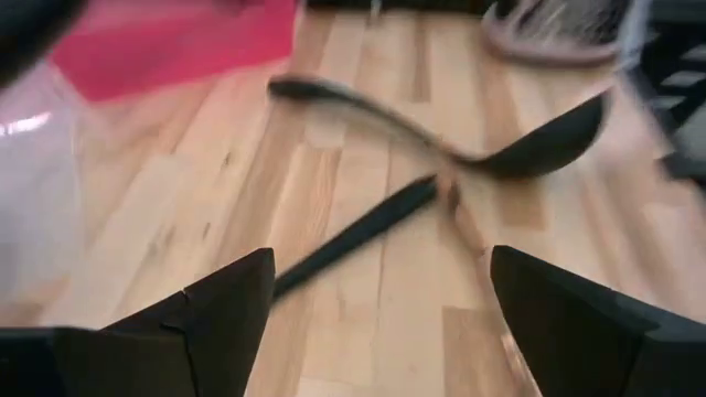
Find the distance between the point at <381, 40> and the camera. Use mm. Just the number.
466

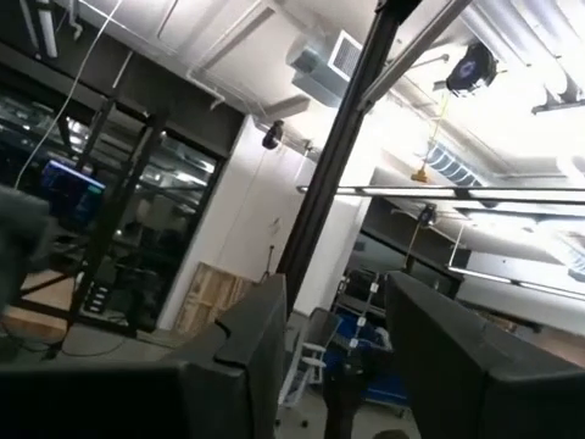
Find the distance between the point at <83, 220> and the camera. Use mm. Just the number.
3138

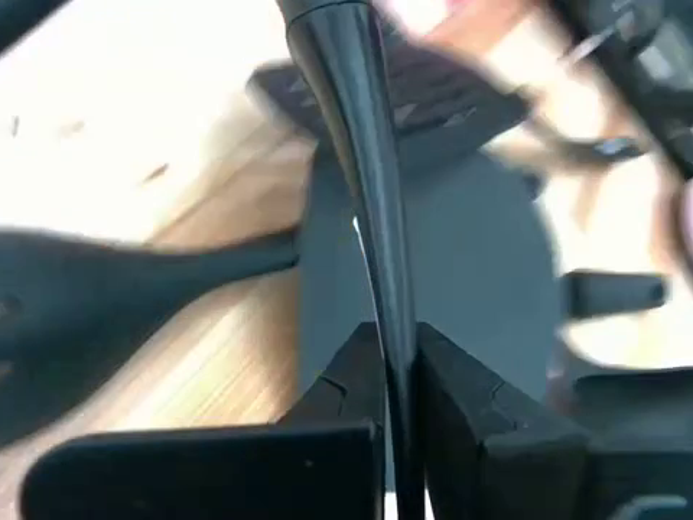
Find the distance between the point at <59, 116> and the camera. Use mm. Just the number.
154

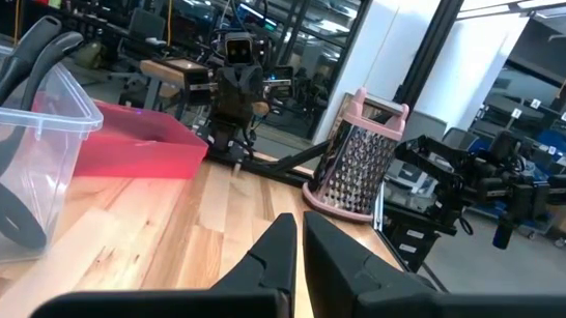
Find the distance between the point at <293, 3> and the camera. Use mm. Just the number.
4721

